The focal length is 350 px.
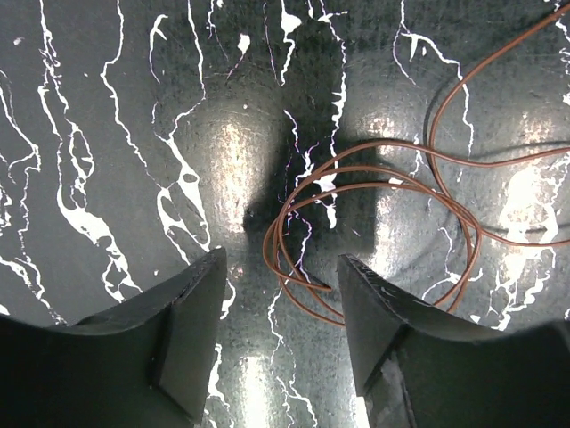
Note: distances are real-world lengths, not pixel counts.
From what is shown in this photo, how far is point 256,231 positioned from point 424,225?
8.1 cm

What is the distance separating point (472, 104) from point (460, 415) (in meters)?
0.13

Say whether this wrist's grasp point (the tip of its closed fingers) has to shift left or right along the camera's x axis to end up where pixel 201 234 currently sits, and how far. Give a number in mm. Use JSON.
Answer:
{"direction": "left", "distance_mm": 41}

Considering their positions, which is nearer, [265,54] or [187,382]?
[187,382]

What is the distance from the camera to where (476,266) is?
0.549ft

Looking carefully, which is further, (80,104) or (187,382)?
(80,104)

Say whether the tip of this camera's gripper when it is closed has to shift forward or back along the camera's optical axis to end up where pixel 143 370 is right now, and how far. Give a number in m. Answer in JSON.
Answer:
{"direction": "back", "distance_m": 0.087}

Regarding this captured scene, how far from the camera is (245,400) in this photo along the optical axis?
0.681 feet

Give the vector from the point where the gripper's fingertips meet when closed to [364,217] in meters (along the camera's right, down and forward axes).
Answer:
(0.039, -0.019, 0.016)

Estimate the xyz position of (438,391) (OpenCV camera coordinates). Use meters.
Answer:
(0.027, 0.031, 0.061)

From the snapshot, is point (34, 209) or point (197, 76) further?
point (34, 209)

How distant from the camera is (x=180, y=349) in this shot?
0.278ft

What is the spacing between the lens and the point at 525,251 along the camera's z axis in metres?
0.16

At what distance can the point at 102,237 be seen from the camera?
184mm

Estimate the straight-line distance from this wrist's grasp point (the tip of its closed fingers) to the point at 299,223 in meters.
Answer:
0.03

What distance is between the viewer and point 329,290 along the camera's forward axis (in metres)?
0.18

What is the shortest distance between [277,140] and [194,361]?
0.10m

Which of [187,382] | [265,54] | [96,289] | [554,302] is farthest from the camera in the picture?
[96,289]

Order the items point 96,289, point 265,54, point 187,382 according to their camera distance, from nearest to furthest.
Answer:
point 187,382 < point 265,54 < point 96,289

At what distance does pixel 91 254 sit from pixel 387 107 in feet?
0.56

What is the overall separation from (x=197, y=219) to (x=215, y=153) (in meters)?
0.04

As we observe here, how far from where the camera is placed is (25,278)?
197mm

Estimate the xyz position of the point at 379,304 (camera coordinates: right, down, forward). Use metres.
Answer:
(0.025, 0.023, 0.093)

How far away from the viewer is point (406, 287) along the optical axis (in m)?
0.17

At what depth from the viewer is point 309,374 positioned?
197 mm

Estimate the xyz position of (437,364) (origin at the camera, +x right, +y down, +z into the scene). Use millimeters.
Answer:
(26, 26, 60)

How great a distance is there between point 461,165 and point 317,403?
0.15 m
